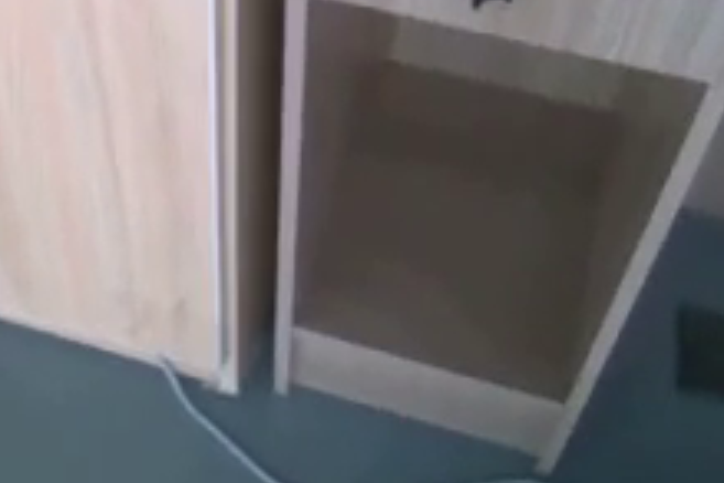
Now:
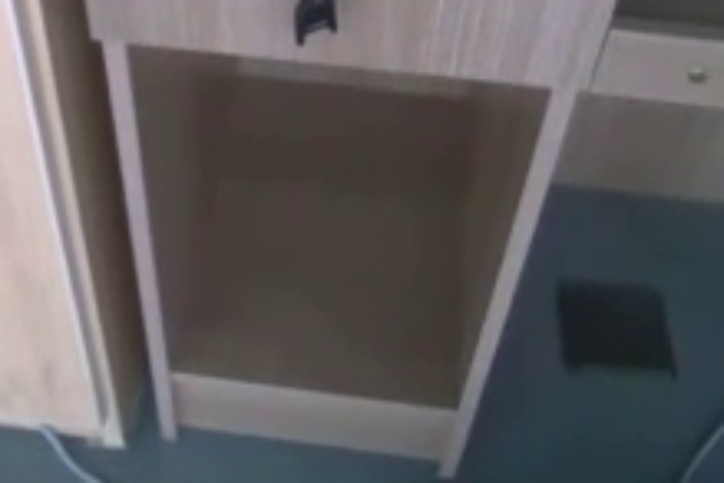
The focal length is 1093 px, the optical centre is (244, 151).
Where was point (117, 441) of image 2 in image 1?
[231, 387]
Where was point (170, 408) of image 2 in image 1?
[286, 362]
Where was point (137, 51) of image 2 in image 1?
[317, 3]
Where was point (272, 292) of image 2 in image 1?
[397, 268]
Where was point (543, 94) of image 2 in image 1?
[700, 88]
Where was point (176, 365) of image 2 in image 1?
[299, 321]
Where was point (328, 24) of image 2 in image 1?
out of view
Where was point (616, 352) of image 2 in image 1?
out of view
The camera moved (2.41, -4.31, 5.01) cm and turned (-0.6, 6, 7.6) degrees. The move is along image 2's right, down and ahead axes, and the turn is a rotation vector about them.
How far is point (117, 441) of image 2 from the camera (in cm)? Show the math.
Same point in image 1: (231, 387)
Lens distortion: small
Without the rotation = (231, 387) rotated by (0.6, -6, -7.6) degrees = (147, 384)
Parallax in y = 384 - 441 = -57 px
Pixels from centre = 384 - 151 = 233 px
Depth = (focal length × move down - pixels from centre × move ahead) / parallax = (1093 × (-4.31) - 233 × 5.01) / (-57) = (-4710.83 - 1167.33) / (-57) = -5878.16 / (-57) = 103.1 cm
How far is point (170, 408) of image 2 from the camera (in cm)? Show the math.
Same point in image 1: (286, 362)
Lens distortion: small
Without the rotation = (286, 362) rotated by (0.6, -6, -7.6) degrees = (199, 350)
Parallax in y = 350 - 408 = -58 px
Pixels from centre = 350 - 151 = 199 px
Depth = (focal length × move down - pixels from centre × move ahead) / parallax = (1093 × (-4.31) - 199 × 5.01) / (-58) = (-4710.83 - 996.99) / (-58) = -5707.82 / (-58) = 98.4 cm
